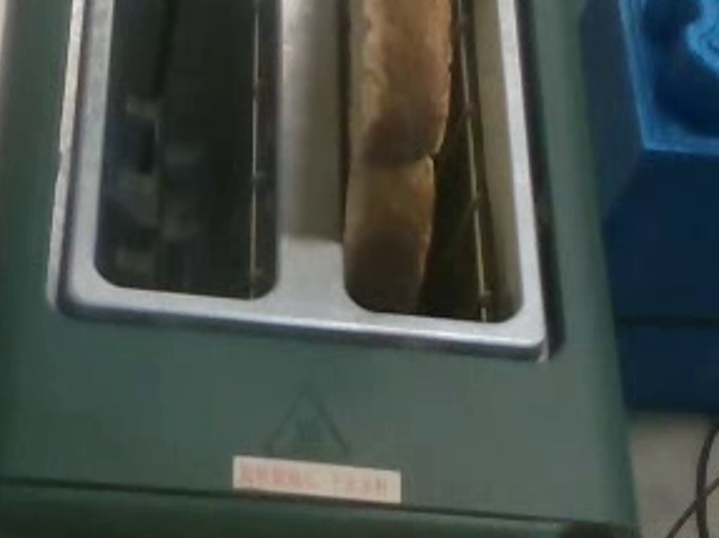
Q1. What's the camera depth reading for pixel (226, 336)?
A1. Estimated at 10.8 in.

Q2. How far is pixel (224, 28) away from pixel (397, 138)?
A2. approx 5.3 in

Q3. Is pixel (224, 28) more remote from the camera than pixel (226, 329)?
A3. yes

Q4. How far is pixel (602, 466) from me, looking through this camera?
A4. The depth is 11.1 in.

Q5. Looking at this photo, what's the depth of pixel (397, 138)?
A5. Looks like 10.8 in.

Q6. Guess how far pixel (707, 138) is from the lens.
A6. Approximately 35.4 in.

